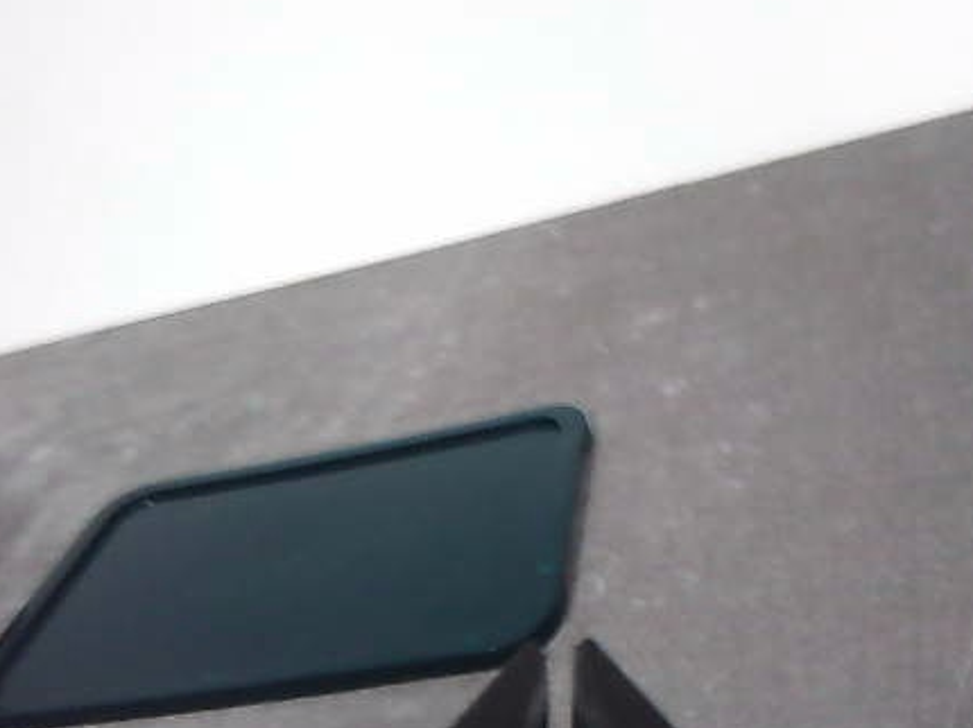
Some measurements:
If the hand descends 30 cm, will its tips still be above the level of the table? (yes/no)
No.
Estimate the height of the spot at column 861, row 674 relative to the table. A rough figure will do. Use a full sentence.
Measured up from the table, the spot at column 861, row 674 is at 0 cm.
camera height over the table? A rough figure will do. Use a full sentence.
The camera is 24 cm above the table.
